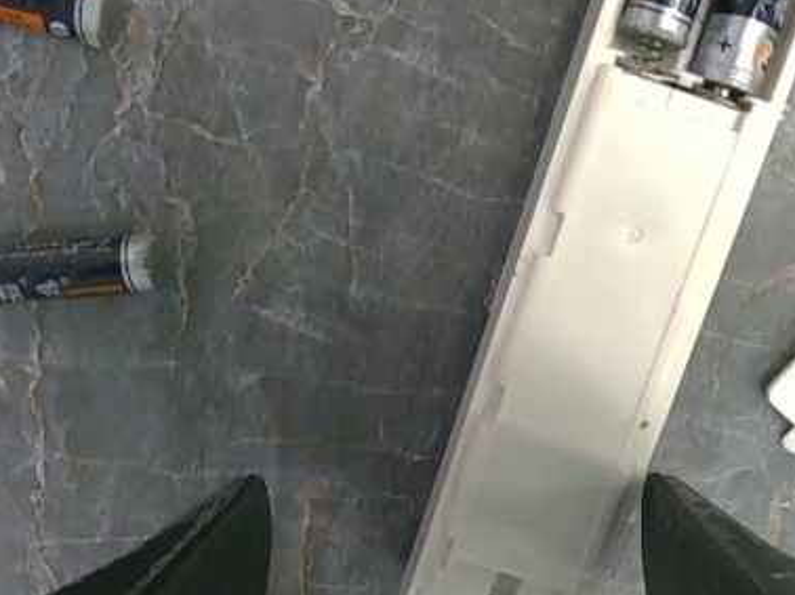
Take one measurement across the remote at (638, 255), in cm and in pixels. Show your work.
Actual span ≈ 3.0 cm
Edge pixels: (523, 214), (715, 283)
Span in the image = √((715 - 523)² + (283 - 214)²) = 204 px
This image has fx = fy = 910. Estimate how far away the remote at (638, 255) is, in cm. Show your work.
Distance = focal length · actual span / span in the image = 910 · 3.0 / 204 = 13.4 cm
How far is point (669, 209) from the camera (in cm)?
13.0
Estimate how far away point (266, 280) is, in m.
0.153
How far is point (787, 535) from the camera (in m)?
0.166
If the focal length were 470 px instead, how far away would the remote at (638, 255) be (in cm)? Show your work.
Distance = focal length · actual span / span in the image = 470 · 3.0 / 204 = 6.9 cm
